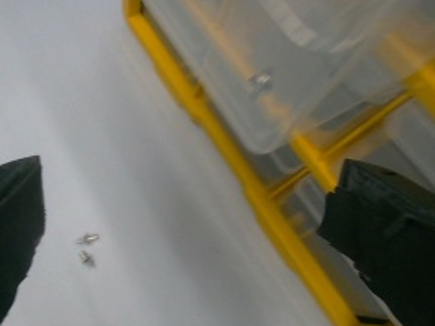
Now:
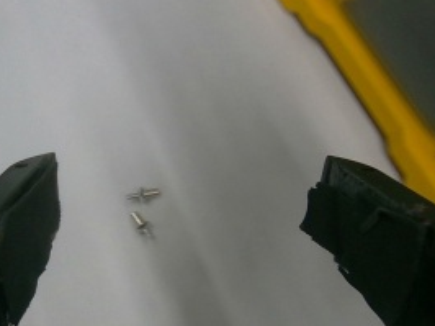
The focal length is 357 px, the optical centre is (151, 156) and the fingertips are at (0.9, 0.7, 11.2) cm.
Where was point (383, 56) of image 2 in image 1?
[232, 138]
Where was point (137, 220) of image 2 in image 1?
[83, 256]
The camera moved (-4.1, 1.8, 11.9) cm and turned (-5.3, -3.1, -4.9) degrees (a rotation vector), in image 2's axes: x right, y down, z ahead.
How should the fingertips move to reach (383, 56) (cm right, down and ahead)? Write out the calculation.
Same point in image 1: (232, 138)
Lens distortion: small
With the camera's turn undone = (232, 138) rotated by (5.3, 3.1, 4.9) degrees = (256, 112)
Parallax in x = 256 - 383 = -127 px
Pixels from centre = 256 - 151 = 105 px
Depth = (focal length * move right - pixels from centre * move ahead) / parallax = (357 * (-4.1) - 105 * 11.9) / (-127) = (-1463.7 - 1249.5) / (-127) = -2713.2 / (-127) = 21.4 cm
Right of the camera: about 14.1 cm
Down from the camera: about -6.0 cm
From the fingertips = (right, down, depth) - fingertips = (14.1, -6.0, 21.4) - (0.9, 0.7, 11.2) = (13.2, -6.7, 10.2) cm
Is that point where the fingertips would close? no
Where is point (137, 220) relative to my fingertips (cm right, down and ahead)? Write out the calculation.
Same point in image 1: (83, 256)
Lens distortion: small
With the camera's turn undone = (83, 256) rotated by (5.3, 3.1, 4.9) degrees = (97, 215)
Parallax in x = 97 - 137 = -40 px
Pixels from centre = 97 - 151 = -54 px
Depth = (focal length * move right - pixels from centre * move ahead) / parallax = (357 * (-4.1) - (-54) * 11.9) / (-40) = (-1463.7 - (-642.6)) / (-40) = -821.1 / (-40) = 20.5 cm
Right of the camera = (x - centre x) * depth / focal length = (137 - 151) * 20.5 / 357 = -0.8 cm
Down from the camera = (y - centre y) * depth / focal length = (220 - 156) * 20.5 / 357 = 3.7 cm
From the fingertips = (right, down, depth) - fingertips = (-0.8, 3.7, 20.5) - (0.9, 0.7, 11.2) = (-1.7, 3.0, 9.3) cm
Is that point where the fingertips would close? no
